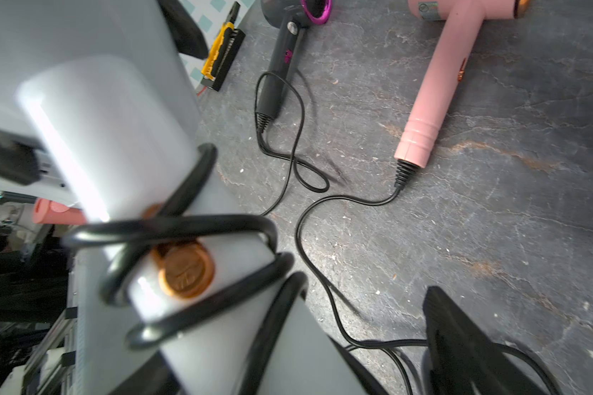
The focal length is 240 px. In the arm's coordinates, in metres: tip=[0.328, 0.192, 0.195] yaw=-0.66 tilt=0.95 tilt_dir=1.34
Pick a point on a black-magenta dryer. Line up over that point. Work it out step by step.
Black-magenta dryer: pixel (291, 19)
Where the gripper would land: (413, 291)
Offset right in the image ≈ -0.134 m
Offset up in the image ≈ 0.387 m
Image right, in the arm's axes = (cos(yaw), sin(yaw)) = (cos(-0.66), sin(-0.66)) = (0.790, -0.613)
Image up, in the arm's axes = (-sin(yaw), cos(yaw)) = (0.613, 0.790)
Move = offset right · image right + offset up · image up = -0.134 · (0.790, -0.613) + 0.387 · (0.613, 0.790) = (0.131, 0.388) m
New position = tip + move = (0.328, 0.192) + (0.131, 0.388) = (0.459, 0.580) m
Distance to move = √(0.131² + 0.388²) = 0.410 m
Already lined up (within 0.02 m)? 0.410 ≥ 0.02, so no
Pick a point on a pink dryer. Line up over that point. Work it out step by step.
Pink dryer: pixel (465, 4)
Where the gripper would land: (413, 291)
Offset right in the image ≈ 0.095 m
Offset up in the image ≈ 0.252 m
Image right, in the arm's axes = (cos(yaw), sin(yaw)) = (cos(-0.66), sin(-0.66)) = (0.790, -0.613)
Image up, in the arm's axes = (-sin(yaw), cos(yaw)) = (0.613, 0.790)
Move = offset right · image right + offset up · image up = 0.095 · (0.790, -0.613) + 0.252 · (0.613, 0.790) = (0.230, 0.141) m
New position = tip + move = (0.328, 0.192) + (0.230, 0.141) = (0.558, 0.333) m
Distance to move = √(0.230² + 0.141²) = 0.270 m
Already lined up (within 0.02 m)? 0.270 ≥ 0.02, so no
